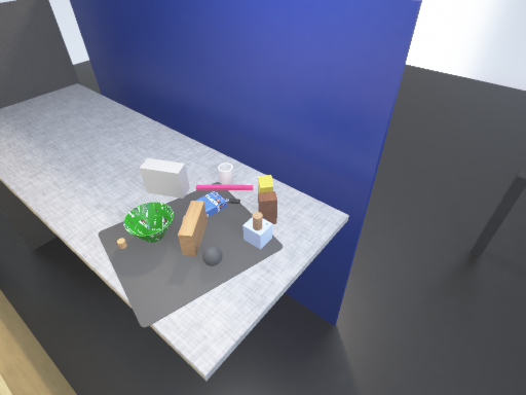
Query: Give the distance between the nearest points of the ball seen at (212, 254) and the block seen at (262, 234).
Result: 9 centimeters
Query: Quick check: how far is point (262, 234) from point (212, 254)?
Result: 15 centimeters
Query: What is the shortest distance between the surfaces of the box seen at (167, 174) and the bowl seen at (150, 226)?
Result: 11 centimeters
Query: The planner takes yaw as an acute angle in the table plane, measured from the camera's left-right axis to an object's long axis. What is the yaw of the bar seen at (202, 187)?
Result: 1 deg
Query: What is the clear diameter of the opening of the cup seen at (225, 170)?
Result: 4 centimeters
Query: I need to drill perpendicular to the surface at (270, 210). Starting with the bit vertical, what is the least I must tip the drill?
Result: 90 deg
